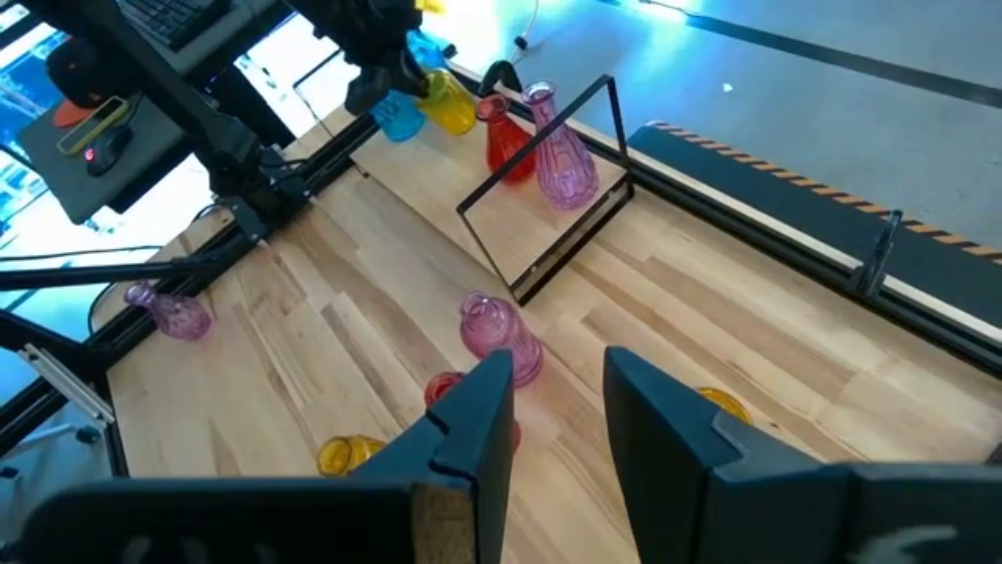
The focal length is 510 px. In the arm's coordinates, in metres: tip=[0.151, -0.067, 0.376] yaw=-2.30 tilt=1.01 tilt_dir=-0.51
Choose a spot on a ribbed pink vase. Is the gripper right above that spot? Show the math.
Ribbed pink vase: pixel (492, 328)
Going straight down, the gripper lands: below the image
Offset right in the image ≈ -0.133 m
Offset up in the image ≈ 0.191 m
Image right, in the arm's axes = (cos(yaw), sin(yaw)) = (cos(-2.30), sin(-2.30)) = (-0.666, -0.746)
Image up, in the arm's axes = (-sin(yaw), cos(yaw)) = (0.746, -0.666)
Move = offset right × image right + offset up × image up = -0.133 × (-0.666, -0.746) + 0.191 × (0.746, -0.666) = (0.231, -0.028) m
Goal = tip + move = (0.151, -0.067) + (0.231, -0.028) = (0.382, -0.095) m
Length of the move = √(0.231² + (-0.028)²) = 0.233 m
Lined up (within 0.02 m)? 0.233 ≥ 0.02, so no
